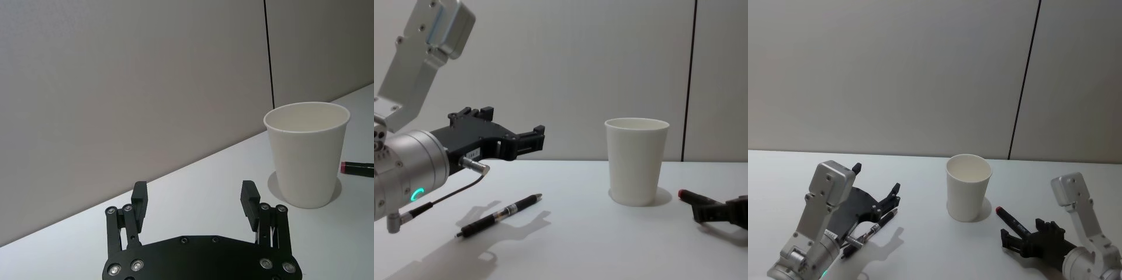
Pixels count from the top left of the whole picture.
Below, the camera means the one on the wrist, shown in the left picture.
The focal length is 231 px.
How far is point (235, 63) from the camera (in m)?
0.423
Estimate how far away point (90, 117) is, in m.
0.349
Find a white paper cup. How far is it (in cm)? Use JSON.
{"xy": [307, 154], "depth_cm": 23.9}
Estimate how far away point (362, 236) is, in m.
0.237
